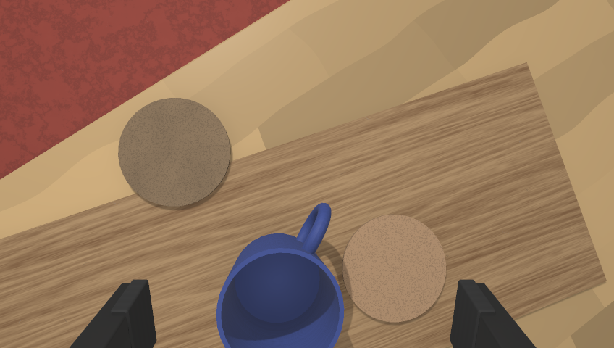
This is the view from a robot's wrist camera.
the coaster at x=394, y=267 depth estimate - 0.365 m.
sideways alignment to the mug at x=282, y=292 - Left: 0.019 m.
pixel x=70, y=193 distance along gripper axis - 0.217 m.
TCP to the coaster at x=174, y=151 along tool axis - 0.231 m.
